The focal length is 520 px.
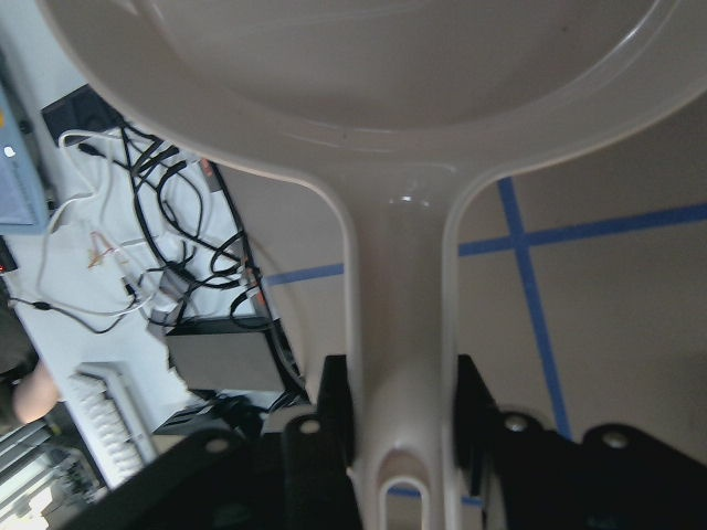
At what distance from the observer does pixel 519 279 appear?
0.355m

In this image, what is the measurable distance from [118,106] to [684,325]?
0.329 meters

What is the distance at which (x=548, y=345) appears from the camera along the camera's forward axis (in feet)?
1.198

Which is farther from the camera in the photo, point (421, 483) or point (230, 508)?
point (421, 483)

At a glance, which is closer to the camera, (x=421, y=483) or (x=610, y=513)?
(x=610, y=513)

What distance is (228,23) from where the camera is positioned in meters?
0.182

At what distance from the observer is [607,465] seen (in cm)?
10.0

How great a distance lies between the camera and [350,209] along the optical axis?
0.473 ft

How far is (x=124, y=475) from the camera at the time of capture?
2.638ft

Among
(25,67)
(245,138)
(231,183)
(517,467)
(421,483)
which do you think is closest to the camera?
(517,467)

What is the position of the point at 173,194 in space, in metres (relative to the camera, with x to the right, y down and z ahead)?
(-0.183, -0.066, 0.501)

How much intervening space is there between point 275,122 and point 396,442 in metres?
0.117

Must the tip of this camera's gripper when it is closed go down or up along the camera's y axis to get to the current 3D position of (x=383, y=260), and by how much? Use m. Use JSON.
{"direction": "up", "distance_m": 0.039}

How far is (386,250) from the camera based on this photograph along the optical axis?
0.142 m

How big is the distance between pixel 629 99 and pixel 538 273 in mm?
206

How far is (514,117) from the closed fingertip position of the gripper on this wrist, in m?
0.101

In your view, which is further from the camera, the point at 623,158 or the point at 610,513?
the point at 623,158

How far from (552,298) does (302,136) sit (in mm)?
235

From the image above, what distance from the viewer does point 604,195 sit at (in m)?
0.309

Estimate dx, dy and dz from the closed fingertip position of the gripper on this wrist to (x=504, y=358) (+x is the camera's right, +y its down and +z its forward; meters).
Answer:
(0.094, 0.032, 0.226)

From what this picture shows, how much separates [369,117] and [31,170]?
52.7 centimetres

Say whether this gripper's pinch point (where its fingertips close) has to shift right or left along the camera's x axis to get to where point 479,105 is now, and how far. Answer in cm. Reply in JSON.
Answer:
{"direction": "right", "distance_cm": 3.0}

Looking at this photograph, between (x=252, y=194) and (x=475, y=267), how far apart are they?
198mm

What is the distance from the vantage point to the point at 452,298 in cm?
14.0

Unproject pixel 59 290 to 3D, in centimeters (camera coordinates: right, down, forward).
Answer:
(-40.3, 3.7, 68.5)

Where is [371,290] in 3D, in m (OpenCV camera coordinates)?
(0.003, 0.008, 0.141)

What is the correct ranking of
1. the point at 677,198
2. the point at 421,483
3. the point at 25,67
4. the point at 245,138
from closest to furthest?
1. the point at 421,483
2. the point at 245,138
3. the point at 677,198
4. the point at 25,67
